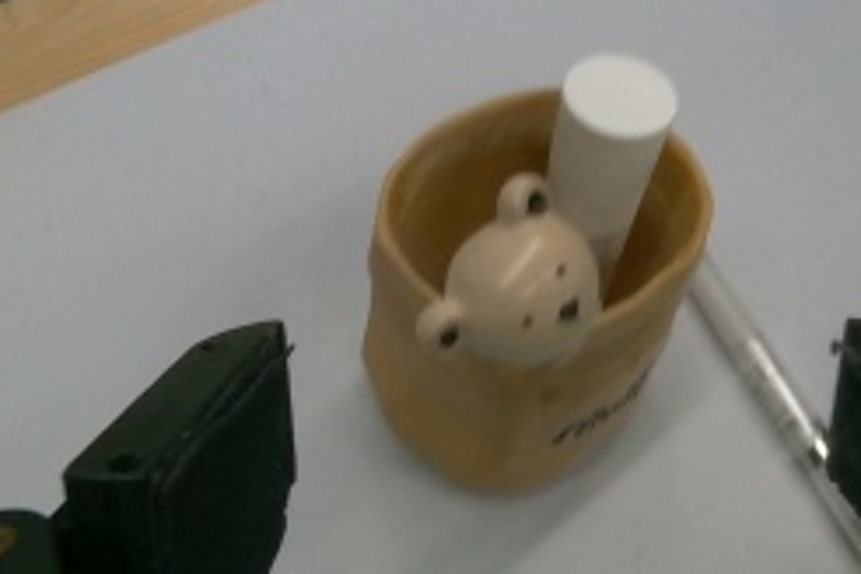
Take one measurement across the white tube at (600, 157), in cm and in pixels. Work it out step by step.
True size ≈ 2.2 cm
Edges: (553, 139), (647, 175)
Size in the image = sqrt((647 - 553)^2 + (175 - 139)^2) = 101 px
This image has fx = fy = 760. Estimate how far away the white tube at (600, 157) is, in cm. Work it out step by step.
Depth = focal length * true size / size in the image = 760 * 2.2 / 101 = 16.6 cm
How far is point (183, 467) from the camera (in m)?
0.068
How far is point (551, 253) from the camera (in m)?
0.131
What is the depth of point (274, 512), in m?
0.088
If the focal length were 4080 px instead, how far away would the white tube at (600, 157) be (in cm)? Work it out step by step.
Depth = focal length * true size / size in the image = 4080 * 2.2 / 101 = 88.9 cm
